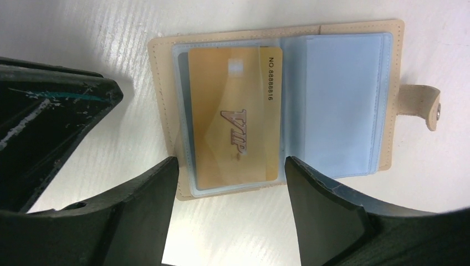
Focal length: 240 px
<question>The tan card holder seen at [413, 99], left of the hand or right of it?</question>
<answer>Confirmed: right.</answer>
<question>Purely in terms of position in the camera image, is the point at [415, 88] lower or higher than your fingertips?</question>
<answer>The point at [415, 88] is higher in the camera image.</answer>
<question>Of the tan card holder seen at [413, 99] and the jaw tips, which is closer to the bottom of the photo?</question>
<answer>The jaw tips are nearer the bottom of the photo than the tan card holder seen at [413, 99].</answer>
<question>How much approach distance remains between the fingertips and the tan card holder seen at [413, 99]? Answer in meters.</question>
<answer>That'd be 0.043 meters.</answer>
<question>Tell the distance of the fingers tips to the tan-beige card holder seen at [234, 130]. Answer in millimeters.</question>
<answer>Distance is 19 millimeters.</answer>
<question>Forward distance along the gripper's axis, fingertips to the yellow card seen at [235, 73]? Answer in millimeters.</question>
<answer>32 millimeters.</answer>
